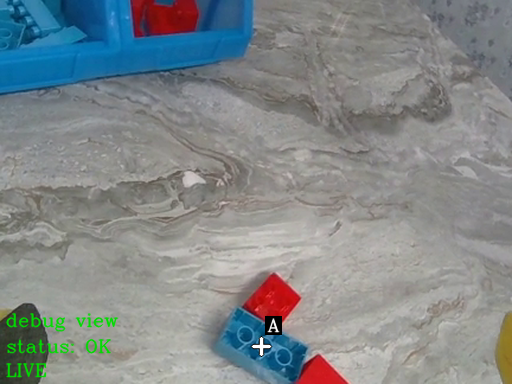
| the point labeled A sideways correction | 0.2 cm left |
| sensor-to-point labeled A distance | 34.5 cm |
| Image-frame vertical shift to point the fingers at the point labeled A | Down |
